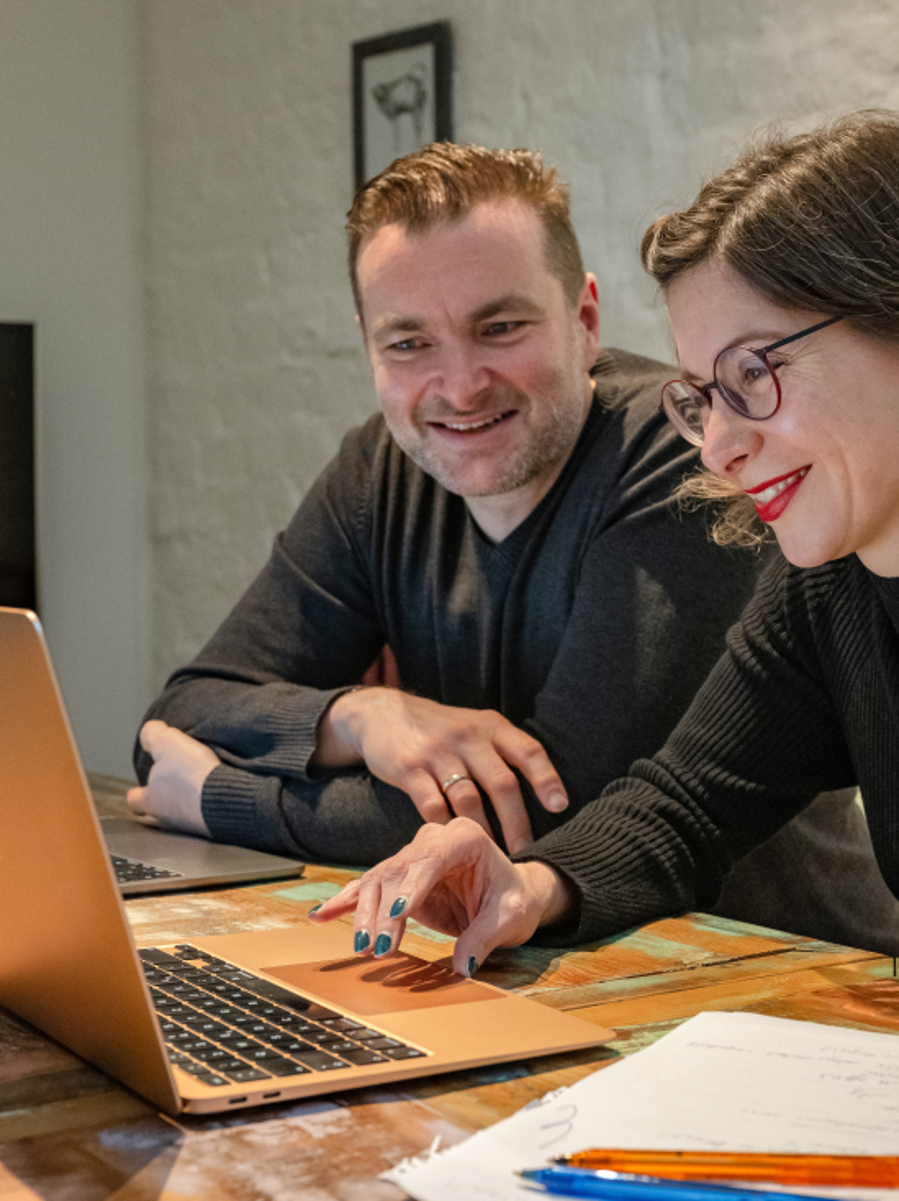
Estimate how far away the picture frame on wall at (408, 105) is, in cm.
352.0
